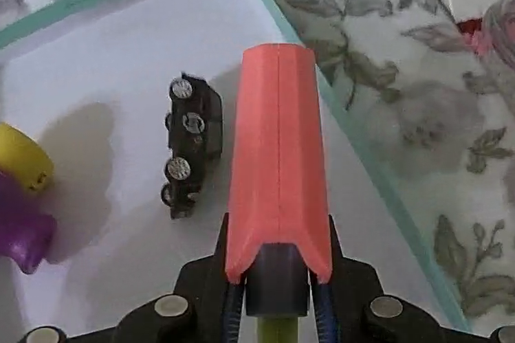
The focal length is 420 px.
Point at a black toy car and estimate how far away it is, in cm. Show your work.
Position in the image: (194, 124)
Edge pixels: (168, 145), (221, 148)
Apparent size = sqrt((221 - 168)^2 + (148 - 145)^2) = 53 px
True size: about 2.5 cm
Depth = focal length * true size / apparent size = 420 * 2.5 / 53 = 19.8 cm
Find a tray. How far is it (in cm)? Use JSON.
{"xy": [79, 75], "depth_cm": 25.8}
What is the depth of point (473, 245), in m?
0.19
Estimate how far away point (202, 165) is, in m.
0.19
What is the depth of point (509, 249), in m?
0.18
